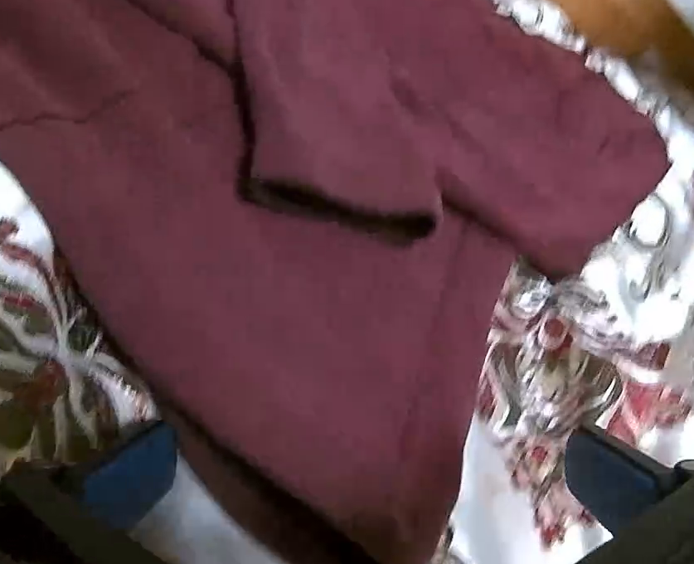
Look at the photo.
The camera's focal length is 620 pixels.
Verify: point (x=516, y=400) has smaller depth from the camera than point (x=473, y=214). Yes
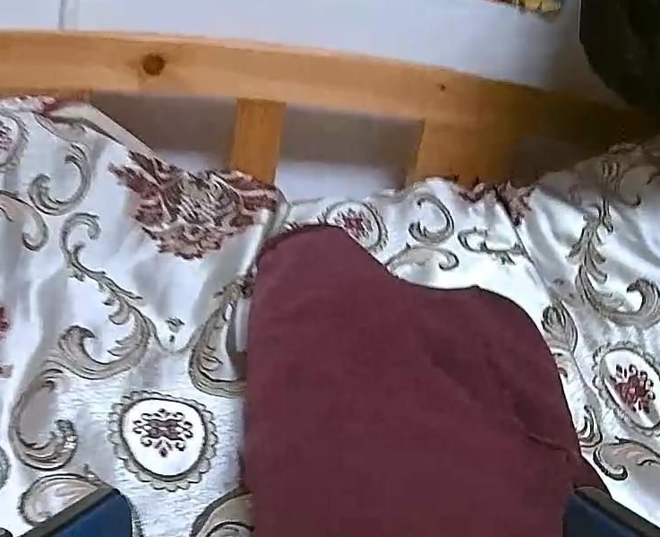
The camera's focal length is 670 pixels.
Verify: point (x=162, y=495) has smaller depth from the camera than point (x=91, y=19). Yes
